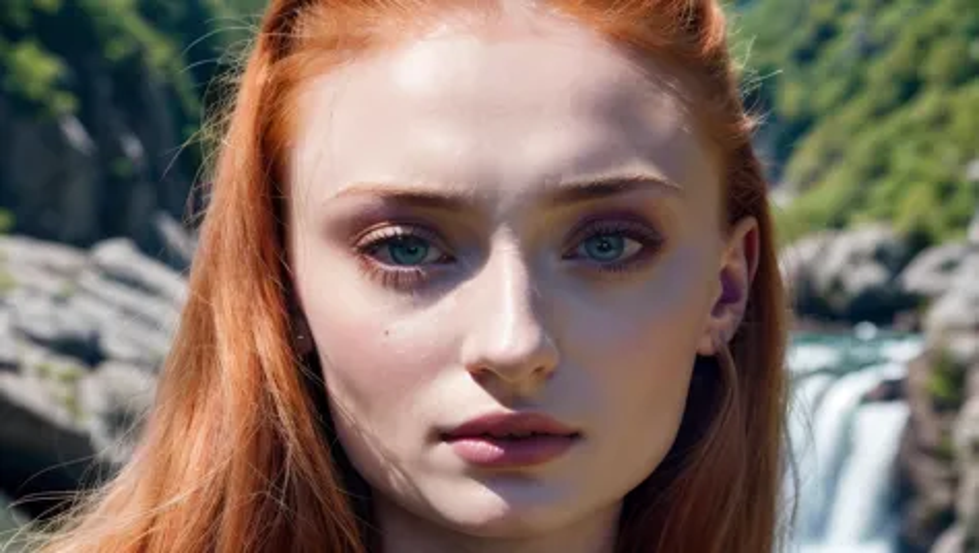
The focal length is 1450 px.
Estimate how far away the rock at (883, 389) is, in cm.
1039.1
